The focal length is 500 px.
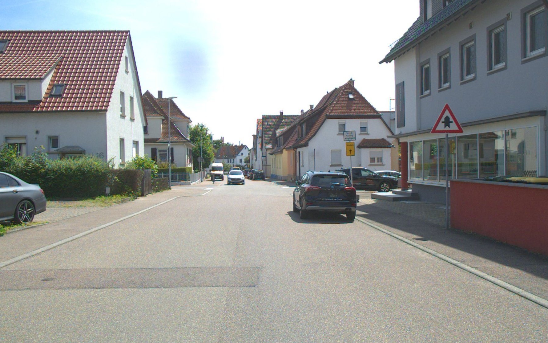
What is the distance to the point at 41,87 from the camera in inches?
1050

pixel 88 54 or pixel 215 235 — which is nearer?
pixel 215 235

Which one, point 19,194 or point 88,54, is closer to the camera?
point 19,194

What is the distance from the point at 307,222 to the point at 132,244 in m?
6.02

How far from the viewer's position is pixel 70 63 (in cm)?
2903

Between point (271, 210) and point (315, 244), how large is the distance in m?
8.84

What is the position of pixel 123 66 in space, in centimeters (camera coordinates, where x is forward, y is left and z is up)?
(3033, 913, 609)

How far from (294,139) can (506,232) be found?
47.8 meters

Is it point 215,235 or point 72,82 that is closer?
point 215,235

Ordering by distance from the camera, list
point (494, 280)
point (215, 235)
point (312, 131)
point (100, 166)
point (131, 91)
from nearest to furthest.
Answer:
point (494, 280)
point (215, 235)
point (100, 166)
point (131, 91)
point (312, 131)

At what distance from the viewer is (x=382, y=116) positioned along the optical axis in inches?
2039

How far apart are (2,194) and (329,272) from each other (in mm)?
9471

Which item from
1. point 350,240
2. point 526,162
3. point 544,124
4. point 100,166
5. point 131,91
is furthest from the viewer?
point 131,91

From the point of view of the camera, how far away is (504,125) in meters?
14.9

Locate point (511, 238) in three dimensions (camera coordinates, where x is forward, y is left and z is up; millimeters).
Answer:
(9850, -4743, -1277)

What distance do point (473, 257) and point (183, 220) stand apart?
9575 mm

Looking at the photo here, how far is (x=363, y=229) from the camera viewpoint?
13259 mm

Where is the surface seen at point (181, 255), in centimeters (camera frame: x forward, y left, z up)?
(933, 173, -149)

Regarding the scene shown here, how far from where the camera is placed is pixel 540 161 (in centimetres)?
1316

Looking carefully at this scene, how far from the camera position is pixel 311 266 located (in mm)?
8130

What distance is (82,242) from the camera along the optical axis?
36.6 feet

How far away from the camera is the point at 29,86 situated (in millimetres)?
26646

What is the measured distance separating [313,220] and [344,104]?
33.2m
